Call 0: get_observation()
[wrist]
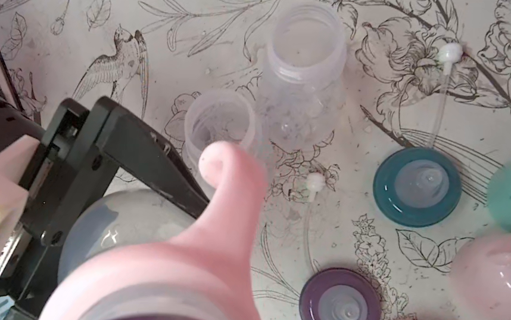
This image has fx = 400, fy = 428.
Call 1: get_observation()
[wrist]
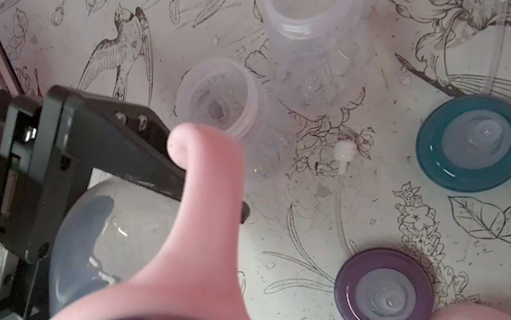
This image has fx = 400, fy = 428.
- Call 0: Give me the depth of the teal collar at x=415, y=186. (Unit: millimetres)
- 394 mm
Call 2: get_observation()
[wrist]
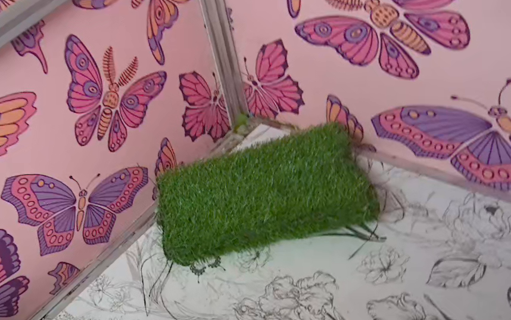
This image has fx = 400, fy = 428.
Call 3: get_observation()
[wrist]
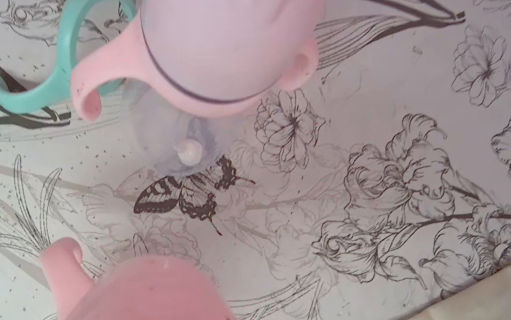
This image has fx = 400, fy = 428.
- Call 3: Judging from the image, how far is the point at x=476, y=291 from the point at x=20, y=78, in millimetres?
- 375 mm
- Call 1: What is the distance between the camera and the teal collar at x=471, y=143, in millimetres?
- 335 mm
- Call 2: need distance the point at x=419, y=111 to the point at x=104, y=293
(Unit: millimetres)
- 562 mm
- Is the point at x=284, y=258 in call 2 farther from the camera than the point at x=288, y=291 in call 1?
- yes
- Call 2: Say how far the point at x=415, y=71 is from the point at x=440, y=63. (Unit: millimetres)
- 34 mm
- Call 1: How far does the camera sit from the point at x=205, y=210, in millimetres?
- 100 mm
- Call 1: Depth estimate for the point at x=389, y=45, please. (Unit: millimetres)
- 402 mm
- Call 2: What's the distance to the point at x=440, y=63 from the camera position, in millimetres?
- 646 mm
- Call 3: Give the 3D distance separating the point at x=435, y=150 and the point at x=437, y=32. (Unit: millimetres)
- 96 mm
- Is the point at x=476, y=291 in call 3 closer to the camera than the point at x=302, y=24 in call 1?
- no
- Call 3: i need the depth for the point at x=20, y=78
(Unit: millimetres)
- 274 mm
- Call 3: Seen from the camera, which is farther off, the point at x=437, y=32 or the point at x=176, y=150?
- the point at x=437, y=32
